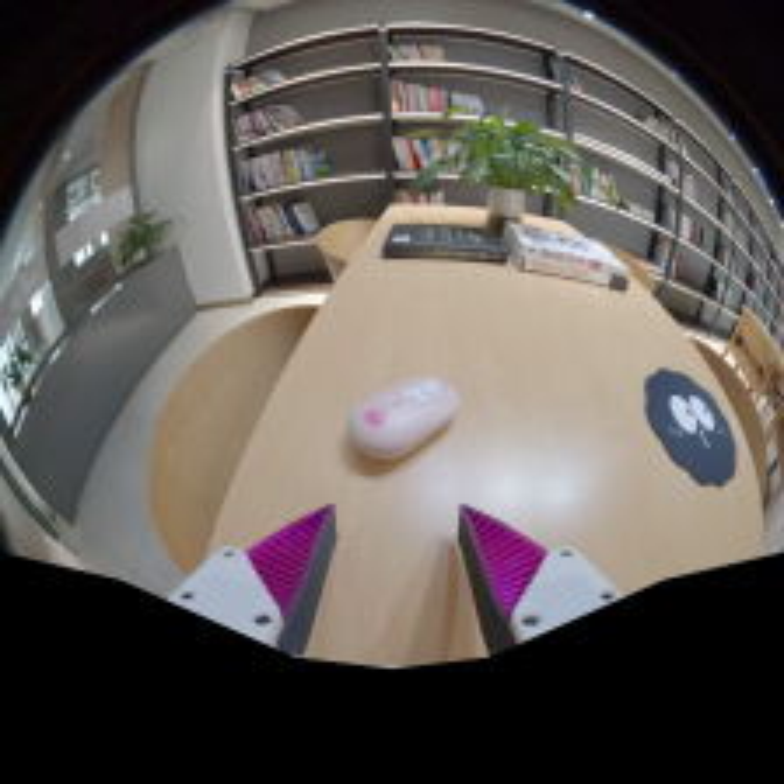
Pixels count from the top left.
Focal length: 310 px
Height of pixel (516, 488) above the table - 0mm
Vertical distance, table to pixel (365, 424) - 32mm
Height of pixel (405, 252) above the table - 16mm
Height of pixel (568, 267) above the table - 22mm
